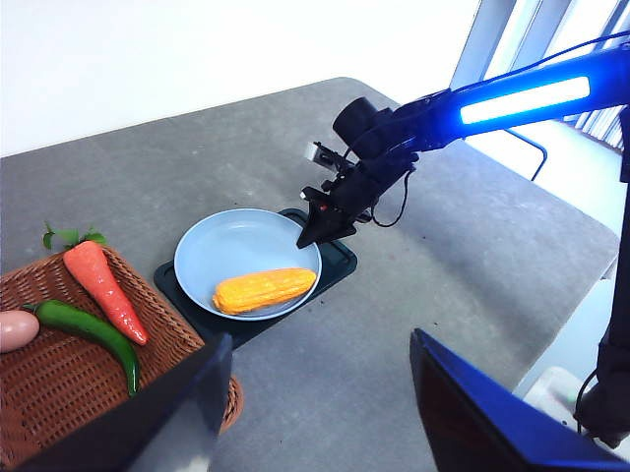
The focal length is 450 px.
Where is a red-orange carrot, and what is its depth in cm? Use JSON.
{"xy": [103, 289], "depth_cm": 50.6}
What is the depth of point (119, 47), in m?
0.758
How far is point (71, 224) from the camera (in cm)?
65.0
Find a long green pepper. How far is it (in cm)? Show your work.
Position in the image: (94, 335)
Edge pixels: (48, 301), (139, 376)
Size in the image = √((139 - 48)² + (376 - 301)²) = 118 px
Actual size ≈ 13.6 cm
Depth = focal length × actual size / size in the image = 450 × 13.6 / 118 = 51.9 cm
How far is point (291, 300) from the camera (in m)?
0.603
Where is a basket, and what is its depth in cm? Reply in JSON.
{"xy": [59, 384], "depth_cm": 46.6}
